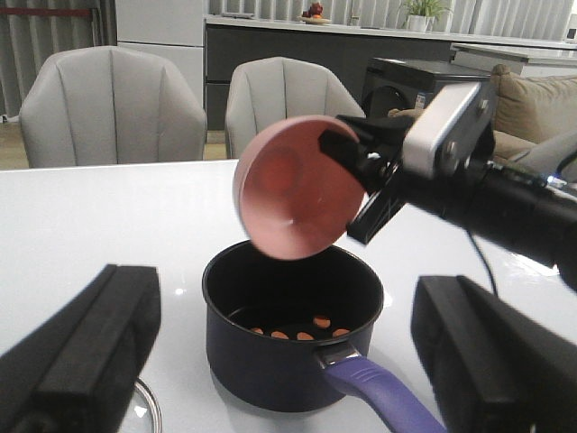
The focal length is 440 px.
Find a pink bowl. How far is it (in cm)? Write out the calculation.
Position in the image: (297, 198)
Edges: (290, 118), (305, 256)
Span in pixels = sqrt((305 - 290)^2 + (256 - 118)^2) = 139 px
Physical span ≈ 12.5 cm
Distance = focal length * physical span / span in pixels = 440 * 12.5 / 139 = 39.6 cm
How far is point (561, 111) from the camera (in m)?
1.815
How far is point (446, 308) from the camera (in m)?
0.090
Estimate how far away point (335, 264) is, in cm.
47.2
